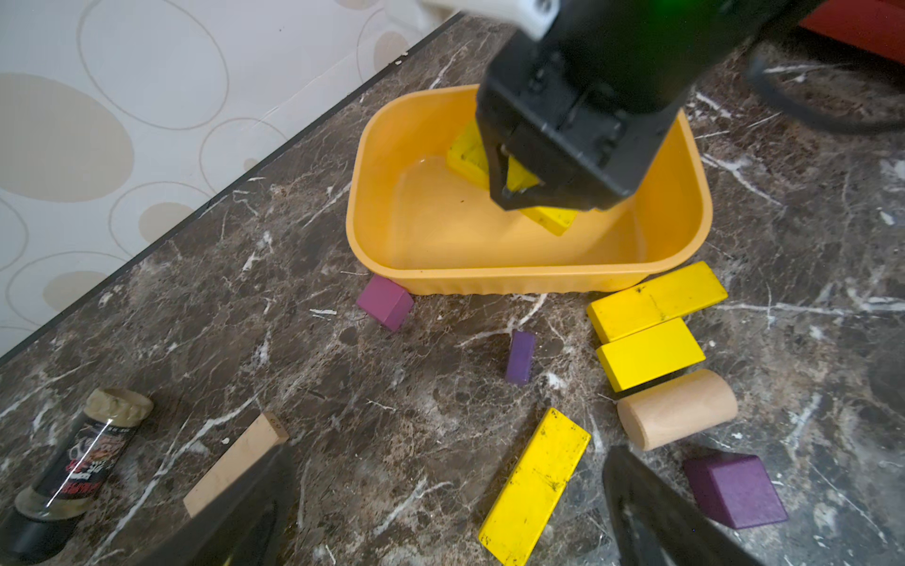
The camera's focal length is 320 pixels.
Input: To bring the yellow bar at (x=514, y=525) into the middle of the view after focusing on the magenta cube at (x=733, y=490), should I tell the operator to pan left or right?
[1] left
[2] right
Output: [1]
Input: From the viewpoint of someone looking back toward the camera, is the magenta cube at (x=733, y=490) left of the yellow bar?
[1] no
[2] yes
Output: [2]
